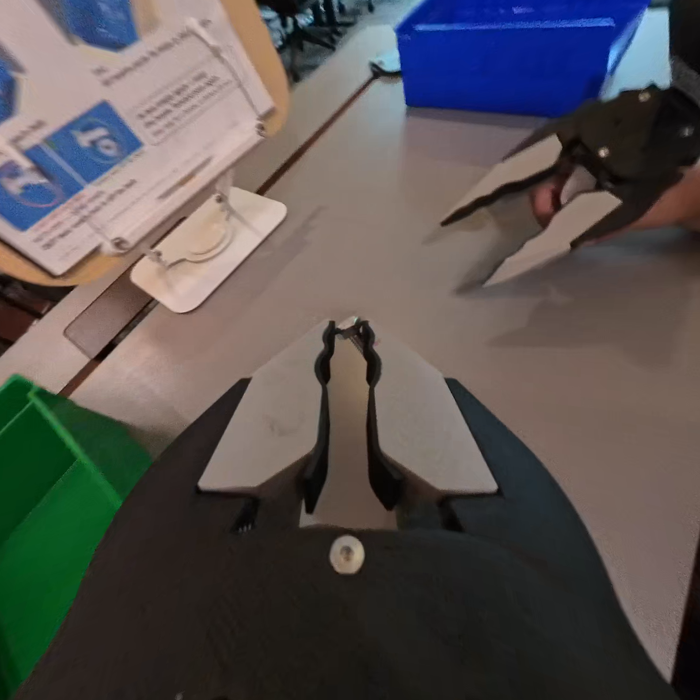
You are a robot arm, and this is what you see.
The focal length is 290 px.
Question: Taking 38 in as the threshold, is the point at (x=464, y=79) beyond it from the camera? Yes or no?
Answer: no

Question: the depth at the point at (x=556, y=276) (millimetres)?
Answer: roughly 307 mm

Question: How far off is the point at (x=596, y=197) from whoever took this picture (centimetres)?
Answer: roughly 21.3 cm

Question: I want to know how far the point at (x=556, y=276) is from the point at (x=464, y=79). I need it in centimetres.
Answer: roughly 35.3 cm

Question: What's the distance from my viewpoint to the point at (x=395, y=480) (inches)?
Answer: roughly 2.7 in

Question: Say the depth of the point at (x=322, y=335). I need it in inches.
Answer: roughly 4.7 in

